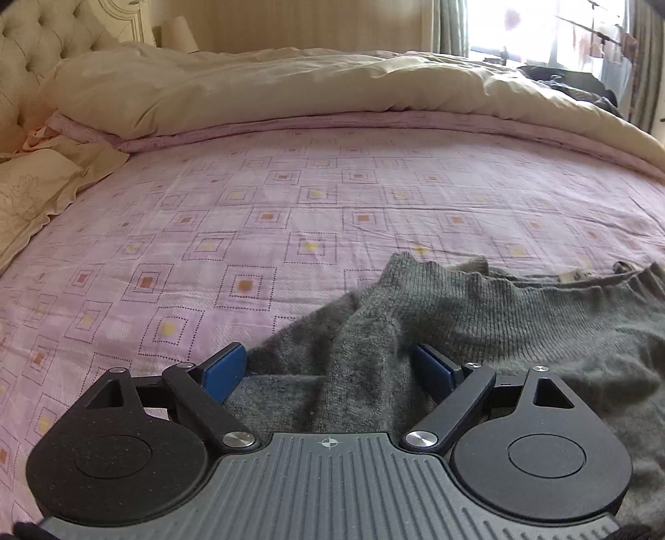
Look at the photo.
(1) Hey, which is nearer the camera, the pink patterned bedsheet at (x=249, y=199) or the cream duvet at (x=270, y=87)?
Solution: The pink patterned bedsheet
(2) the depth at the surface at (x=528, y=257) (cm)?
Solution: 20 centimetres
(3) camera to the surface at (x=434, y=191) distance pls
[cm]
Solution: 28 centimetres
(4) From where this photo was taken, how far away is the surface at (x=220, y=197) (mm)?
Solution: 282 millimetres
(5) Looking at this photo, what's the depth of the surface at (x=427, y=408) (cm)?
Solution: 11 centimetres
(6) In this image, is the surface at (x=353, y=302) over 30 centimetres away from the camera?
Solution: No
